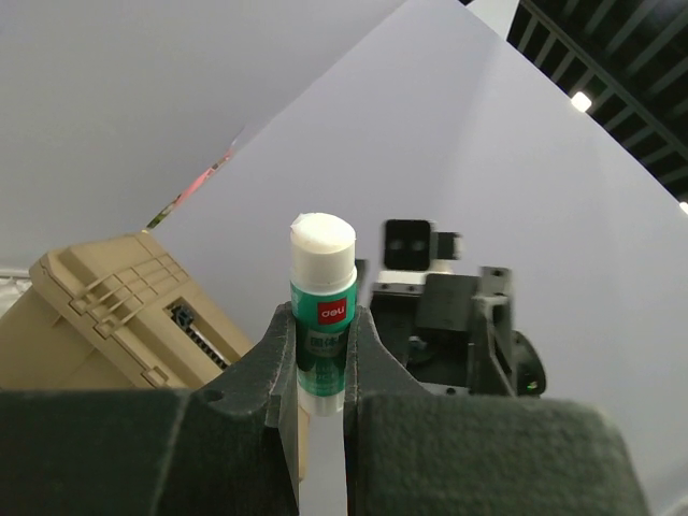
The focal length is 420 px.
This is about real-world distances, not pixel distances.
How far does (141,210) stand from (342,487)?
0.91m

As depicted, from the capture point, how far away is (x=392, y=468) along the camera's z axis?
0.03 metres

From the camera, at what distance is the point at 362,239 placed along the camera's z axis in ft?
2.70

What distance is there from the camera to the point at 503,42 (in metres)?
0.79

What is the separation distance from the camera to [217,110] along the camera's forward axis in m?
0.77

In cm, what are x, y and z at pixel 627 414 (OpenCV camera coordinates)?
(48.5, 26.2, 72.2)

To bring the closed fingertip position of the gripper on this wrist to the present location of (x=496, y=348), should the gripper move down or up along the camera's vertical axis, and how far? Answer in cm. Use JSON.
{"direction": "down", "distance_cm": 3.0}

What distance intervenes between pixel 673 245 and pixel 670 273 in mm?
49

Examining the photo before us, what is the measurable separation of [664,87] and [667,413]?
2267 mm

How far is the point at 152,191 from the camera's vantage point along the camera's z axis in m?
0.83

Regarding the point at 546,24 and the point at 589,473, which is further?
the point at 546,24

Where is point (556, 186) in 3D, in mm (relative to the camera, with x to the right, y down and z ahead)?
(380, -140, 762)

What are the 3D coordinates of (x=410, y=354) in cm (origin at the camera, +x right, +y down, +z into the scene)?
(4.1, 5.9, 27.4)

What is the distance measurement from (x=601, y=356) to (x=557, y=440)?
2.751 feet

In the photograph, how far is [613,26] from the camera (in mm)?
2266

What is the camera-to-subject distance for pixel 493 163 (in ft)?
2.58

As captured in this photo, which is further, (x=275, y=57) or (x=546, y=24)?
(x=546, y=24)

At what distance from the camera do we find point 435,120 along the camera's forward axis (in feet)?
2.65

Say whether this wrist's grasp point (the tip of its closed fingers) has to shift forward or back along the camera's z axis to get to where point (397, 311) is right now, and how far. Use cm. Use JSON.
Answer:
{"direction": "forward", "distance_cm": 15.9}

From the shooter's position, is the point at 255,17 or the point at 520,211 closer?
the point at 255,17

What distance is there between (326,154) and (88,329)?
53.0cm

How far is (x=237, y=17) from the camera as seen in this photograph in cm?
63.0

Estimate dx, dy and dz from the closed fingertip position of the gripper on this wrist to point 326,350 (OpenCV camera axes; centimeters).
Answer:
(0.0, 0.7, -2.3)

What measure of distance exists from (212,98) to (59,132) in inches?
9.77

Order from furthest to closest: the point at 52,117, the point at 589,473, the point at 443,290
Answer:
the point at 52,117, the point at 443,290, the point at 589,473

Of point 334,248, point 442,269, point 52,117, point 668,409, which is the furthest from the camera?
point 668,409

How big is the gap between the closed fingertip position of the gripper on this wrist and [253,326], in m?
0.73
